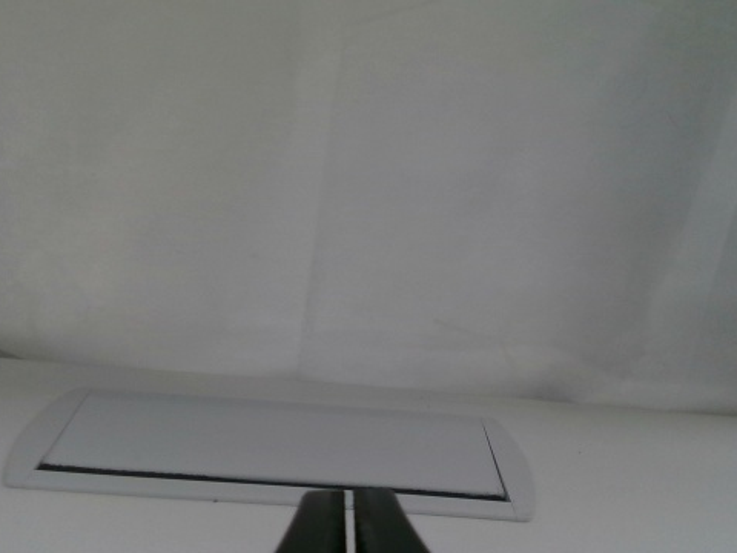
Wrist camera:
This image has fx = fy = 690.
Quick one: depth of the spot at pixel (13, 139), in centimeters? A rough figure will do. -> It's 50 cm away.
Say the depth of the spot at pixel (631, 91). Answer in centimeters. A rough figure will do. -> I'd say 48 cm.
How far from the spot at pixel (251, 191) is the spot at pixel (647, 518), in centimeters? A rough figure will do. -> They're about 35 cm apart.
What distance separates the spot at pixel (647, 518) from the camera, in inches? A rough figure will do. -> I'd estimate 17 in.
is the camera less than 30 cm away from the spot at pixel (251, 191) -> no
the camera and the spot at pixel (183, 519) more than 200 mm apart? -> yes
